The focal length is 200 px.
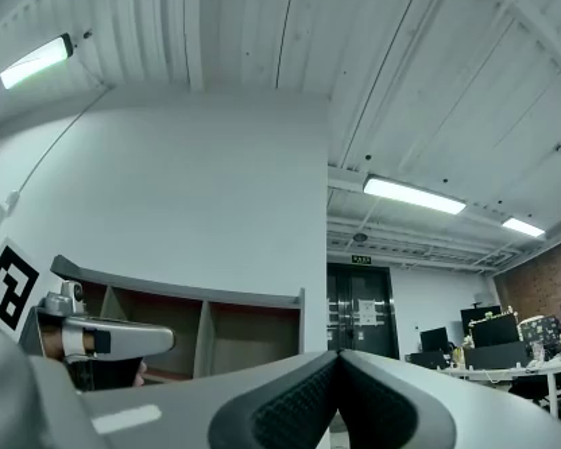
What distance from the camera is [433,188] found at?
1.937m

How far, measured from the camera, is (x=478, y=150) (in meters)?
1.395

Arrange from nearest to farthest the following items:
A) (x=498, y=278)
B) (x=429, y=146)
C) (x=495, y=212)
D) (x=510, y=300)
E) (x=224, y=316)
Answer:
(x=224, y=316) < (x=429, y=146) < (x=495, y=212) < (x=510, y=300) < (x=498, y=278)

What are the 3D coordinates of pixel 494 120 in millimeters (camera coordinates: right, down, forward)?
(1798, -1064, 1121)

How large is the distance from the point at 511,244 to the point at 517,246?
0.214m

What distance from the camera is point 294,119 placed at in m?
1.271

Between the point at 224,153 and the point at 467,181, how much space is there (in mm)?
2456

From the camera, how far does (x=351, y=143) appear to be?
5.893 ft

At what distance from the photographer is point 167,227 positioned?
81.1 cm

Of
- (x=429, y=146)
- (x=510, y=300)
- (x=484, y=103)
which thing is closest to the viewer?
(x=484, y=103)

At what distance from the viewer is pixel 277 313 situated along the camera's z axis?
576 mm

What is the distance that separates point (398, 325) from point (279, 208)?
124.69 inches

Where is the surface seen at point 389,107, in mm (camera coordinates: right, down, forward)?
(818, -1005, 1429)

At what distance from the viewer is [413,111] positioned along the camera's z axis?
4.553 feet

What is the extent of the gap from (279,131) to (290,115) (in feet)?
0.711

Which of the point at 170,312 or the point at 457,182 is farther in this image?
the point at 457,182

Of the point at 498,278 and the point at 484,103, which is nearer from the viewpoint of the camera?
the point at 484,103

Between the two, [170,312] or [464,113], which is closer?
[170,312]

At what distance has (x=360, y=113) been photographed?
5.082 ft

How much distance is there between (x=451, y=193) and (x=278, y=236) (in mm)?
2363

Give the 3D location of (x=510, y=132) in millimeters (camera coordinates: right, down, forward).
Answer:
(2065, -1026, 1107)

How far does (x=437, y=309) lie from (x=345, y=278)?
1866 mm

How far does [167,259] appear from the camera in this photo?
73.5cm
